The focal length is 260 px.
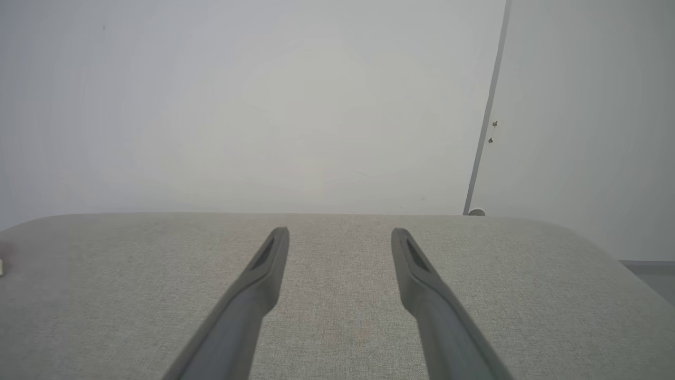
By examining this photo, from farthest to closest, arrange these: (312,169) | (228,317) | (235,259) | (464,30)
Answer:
1. (312,169)
2. (464,30)
3. (235,259)
4. (228,317)

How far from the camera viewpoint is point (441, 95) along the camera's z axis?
51.4 cm

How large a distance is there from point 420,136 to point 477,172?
19.2cm

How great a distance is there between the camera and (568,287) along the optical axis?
0.283 m

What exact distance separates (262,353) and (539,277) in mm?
311

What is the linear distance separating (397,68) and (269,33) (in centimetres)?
24.9

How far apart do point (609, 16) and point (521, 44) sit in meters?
0.171

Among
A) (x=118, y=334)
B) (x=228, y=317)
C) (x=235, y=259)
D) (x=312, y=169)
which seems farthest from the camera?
(x=312, y=169)

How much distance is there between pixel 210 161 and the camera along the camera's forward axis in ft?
1.941

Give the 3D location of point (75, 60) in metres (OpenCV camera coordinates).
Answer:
(-0.539, -0.266, 0.504)

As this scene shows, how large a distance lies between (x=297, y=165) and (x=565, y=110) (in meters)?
0.601

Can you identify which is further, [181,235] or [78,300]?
[181,235]

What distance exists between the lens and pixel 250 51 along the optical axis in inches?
19.40

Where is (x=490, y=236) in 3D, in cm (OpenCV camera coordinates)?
(22.6, 6.8, 38.1)

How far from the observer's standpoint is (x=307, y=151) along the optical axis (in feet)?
1.886

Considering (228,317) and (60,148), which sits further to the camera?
(60,148)

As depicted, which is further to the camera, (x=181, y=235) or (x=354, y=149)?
(x=354, y=149)

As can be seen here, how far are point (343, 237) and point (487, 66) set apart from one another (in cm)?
42.3

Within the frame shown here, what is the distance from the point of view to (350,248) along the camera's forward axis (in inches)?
13.69

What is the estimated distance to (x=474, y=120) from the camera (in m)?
0.530

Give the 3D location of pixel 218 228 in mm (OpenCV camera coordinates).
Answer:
(-188, 62, 412)

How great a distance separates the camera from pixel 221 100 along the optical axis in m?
0.533

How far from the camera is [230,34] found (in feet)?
1.575
